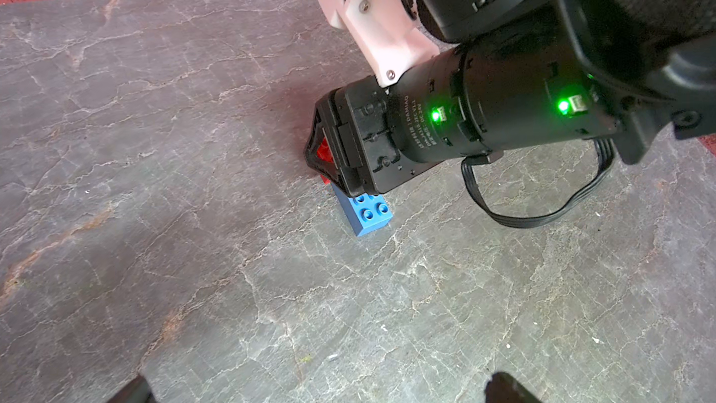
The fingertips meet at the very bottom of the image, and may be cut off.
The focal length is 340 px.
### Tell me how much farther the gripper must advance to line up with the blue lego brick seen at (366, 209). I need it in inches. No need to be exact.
8 inches

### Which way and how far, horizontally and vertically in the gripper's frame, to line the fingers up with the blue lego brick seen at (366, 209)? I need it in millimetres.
40 millimetres right, 54 millimetres down

